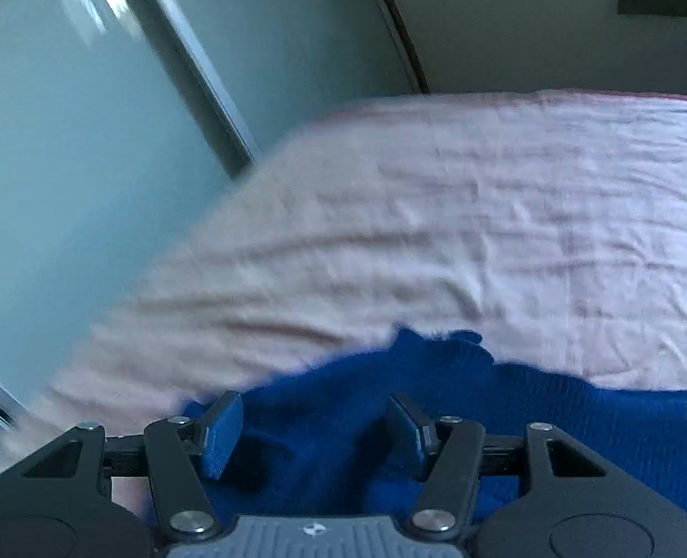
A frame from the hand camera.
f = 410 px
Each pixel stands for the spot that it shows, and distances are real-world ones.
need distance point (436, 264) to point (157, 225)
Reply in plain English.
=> Roughly 648 mm in a straight line.
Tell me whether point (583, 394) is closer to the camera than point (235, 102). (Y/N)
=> Y
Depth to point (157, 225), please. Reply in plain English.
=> Maybe 743 mm.
